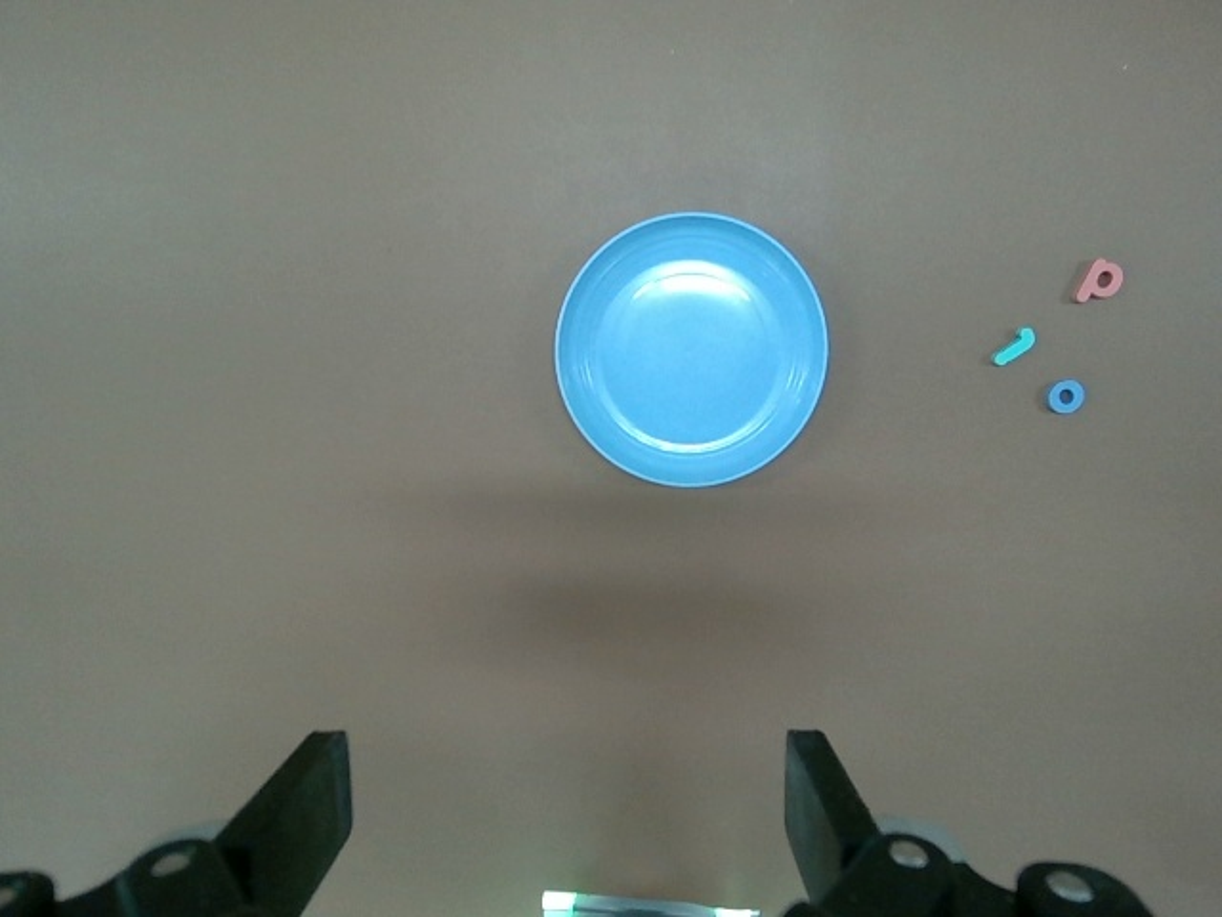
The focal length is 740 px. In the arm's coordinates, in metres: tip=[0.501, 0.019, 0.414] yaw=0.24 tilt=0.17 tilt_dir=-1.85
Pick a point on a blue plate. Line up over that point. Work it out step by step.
Blue plate: at (692, 348)
Where the gripper would land: (648, 421)
Error right in the image ≈ 0.033 m
Error up in the image ≈ 0.055 m
Image right, in the arm's axes = (cos(yaw), sin(yaw)) = (cos(0.24), sin(0.24)) = (0.971, 0.238)
Image up, in the arm's axes = (-sin(yaw), cos(yaw)) = (-0.238, 0.971)
Move = error right × image right + error up × image up = 0.033 × (0.971, 0.238) + 0.055 × (-0.238, 0.971) = (0.019, 0.061) m
Goal = tip + move = (0.501, 0.019) + (0.019, 0.061) = (0.520, 0.080) m
Distance to move = √(0.019² + 0.061²) = 0.064 m
Lined up before moving (within 0.02 m)? 0.064 ≥ 0.02, so no
